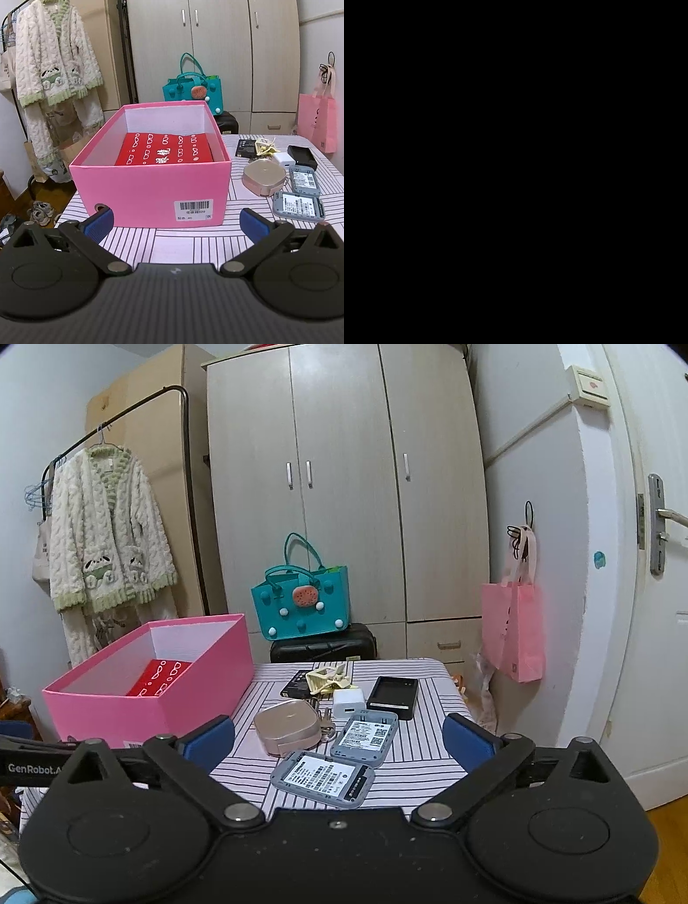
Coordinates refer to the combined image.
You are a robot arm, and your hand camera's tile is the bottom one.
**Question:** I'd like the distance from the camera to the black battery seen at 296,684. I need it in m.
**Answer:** 0.490

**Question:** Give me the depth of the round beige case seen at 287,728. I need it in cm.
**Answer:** 34.8

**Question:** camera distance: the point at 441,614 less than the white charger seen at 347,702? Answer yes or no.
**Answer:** No.

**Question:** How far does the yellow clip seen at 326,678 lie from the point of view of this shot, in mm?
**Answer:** 455

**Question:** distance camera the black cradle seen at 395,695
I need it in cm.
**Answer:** 43.4

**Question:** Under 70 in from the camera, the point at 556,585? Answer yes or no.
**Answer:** Yes.

